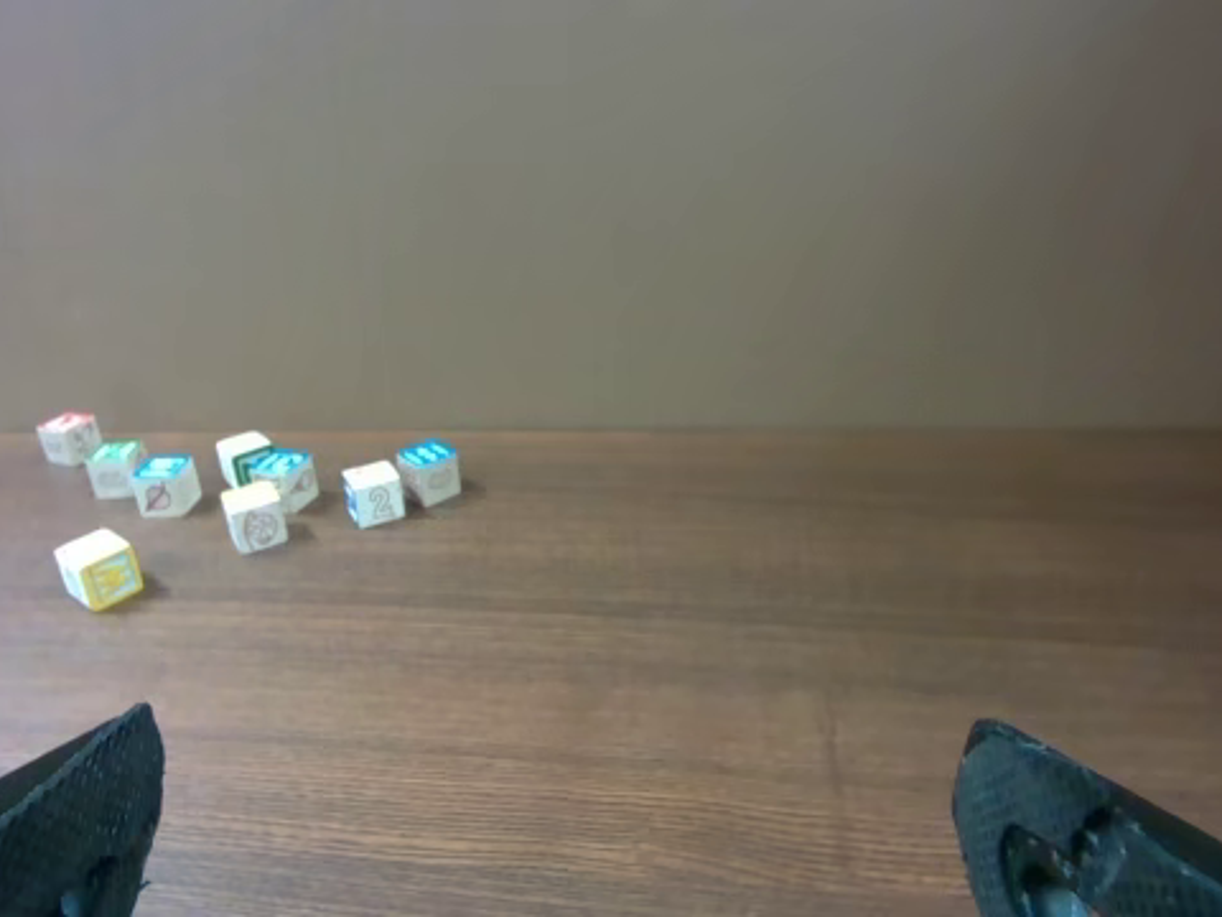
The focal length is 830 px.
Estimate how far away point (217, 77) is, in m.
0.555
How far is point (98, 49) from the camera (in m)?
0.555
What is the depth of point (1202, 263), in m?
0.539
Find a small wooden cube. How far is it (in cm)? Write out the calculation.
Pixel: (281, 467)
Endpoints: (267, 453), (312, 498)
Span in pixels = √((312 − 267)² + (498 − 453)²) = 64 px
True span ≈ 4.1 cm
Distance from the camera = focal length × true span ÷ span in pixels = 830 × 4.1 ÷ 64 = 53.2 cm
